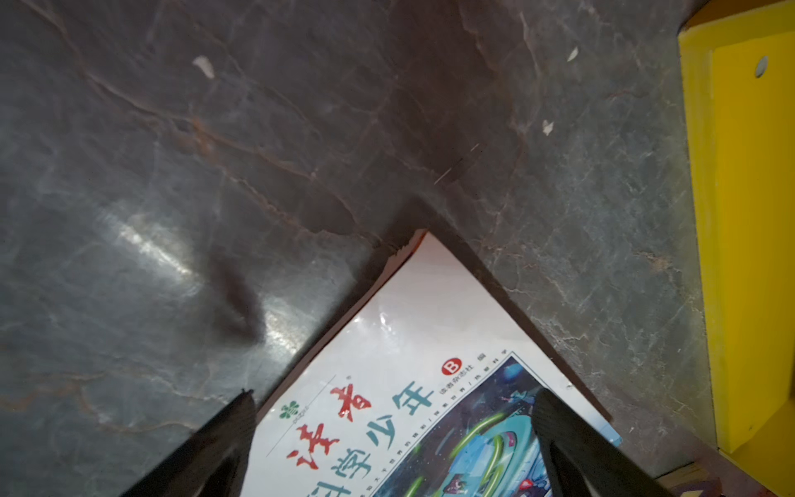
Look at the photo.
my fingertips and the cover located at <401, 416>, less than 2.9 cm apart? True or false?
False
